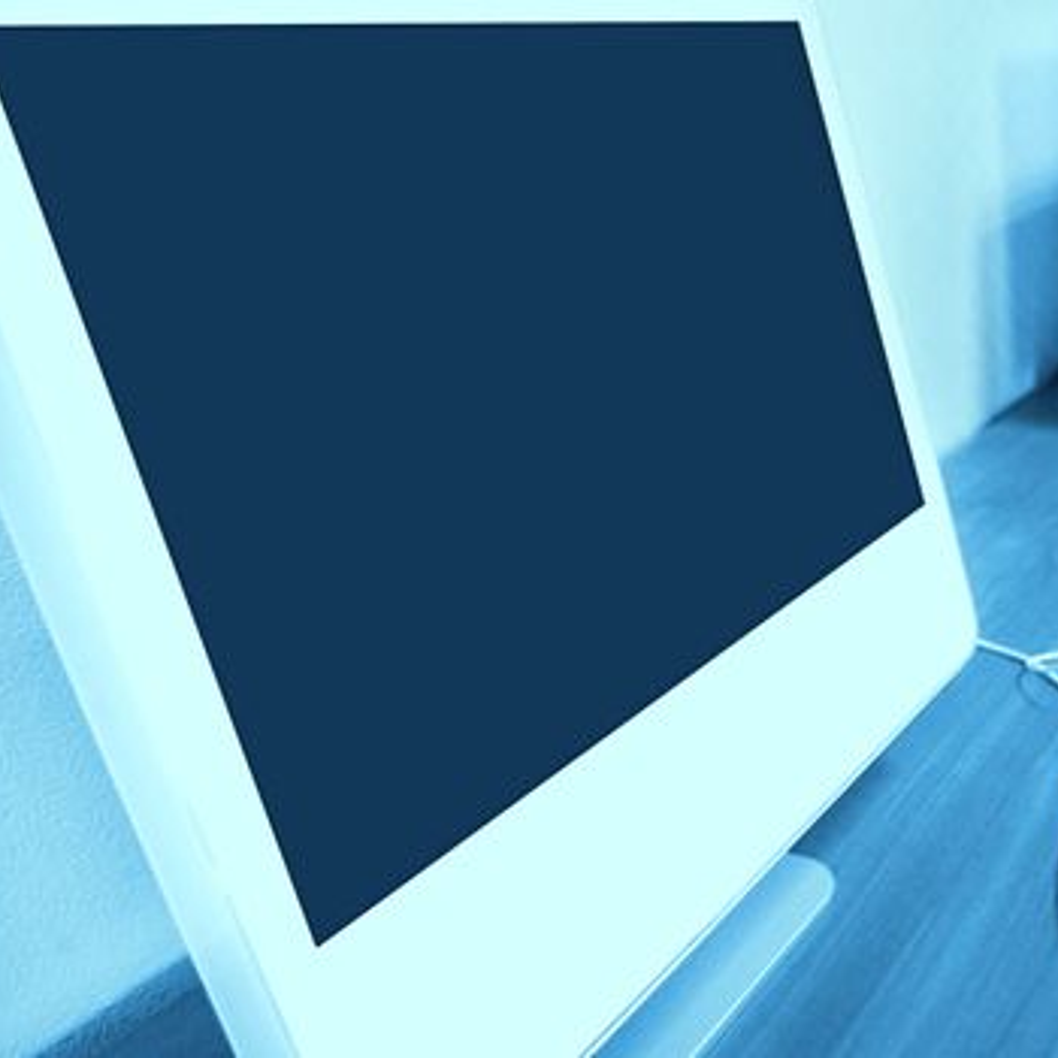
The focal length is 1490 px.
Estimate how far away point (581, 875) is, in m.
0.738
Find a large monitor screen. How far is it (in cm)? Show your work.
Position in the image: (460, 379)
Edges: (261, 34), (742, 778)
Size in the image = sqrt((742 - 261)**2 + (778 - 34)**2) = 886 px
True size ~ 42.4 cm
Depth = focal length * true size / size in the image = 1490 * 42.4 / 886 = 71.3 cm
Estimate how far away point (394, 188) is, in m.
0.702
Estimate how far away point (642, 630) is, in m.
0.782
